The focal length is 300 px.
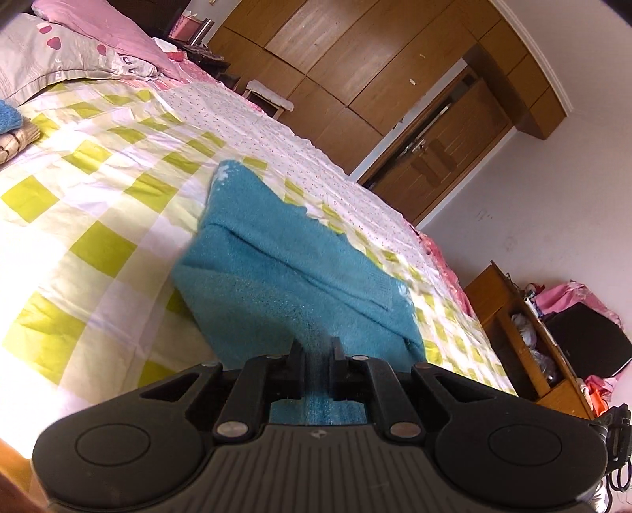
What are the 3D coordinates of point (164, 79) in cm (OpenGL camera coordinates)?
(-49.2, 62.4, -69.2)

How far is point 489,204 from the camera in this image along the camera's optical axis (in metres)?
2.625

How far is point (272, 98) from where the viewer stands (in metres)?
1.782

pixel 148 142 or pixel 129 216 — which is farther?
pixel 148 142

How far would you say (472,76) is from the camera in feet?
7.494

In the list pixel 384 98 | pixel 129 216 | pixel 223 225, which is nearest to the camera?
pixel 129 216

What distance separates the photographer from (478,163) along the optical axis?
2.934 m

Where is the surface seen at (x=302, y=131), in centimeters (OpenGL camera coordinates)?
(-13.1, 116.4, -220.3)

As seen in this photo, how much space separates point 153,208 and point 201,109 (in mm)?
583

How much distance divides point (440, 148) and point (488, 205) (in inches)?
30.56

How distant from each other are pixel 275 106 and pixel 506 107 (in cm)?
252.6

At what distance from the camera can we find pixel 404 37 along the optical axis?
171.0cm

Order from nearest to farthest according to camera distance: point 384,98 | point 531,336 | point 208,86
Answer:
1. point 208,86
2. point 531,336
3. point 384,98

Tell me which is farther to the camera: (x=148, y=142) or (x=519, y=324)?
(x=519, y=324)

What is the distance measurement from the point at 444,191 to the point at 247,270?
3.370 m

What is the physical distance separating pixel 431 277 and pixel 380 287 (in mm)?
596

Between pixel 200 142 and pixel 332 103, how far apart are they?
1956 mm

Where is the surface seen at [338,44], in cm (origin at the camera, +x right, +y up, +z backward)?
(15.4, 178.5, -177.3)

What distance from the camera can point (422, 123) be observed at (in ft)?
8.717

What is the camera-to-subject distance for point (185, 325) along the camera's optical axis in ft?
0.797

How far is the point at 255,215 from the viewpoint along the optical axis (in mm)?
374

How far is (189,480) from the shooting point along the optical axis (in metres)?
0.042

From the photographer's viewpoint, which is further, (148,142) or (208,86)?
(208,86)
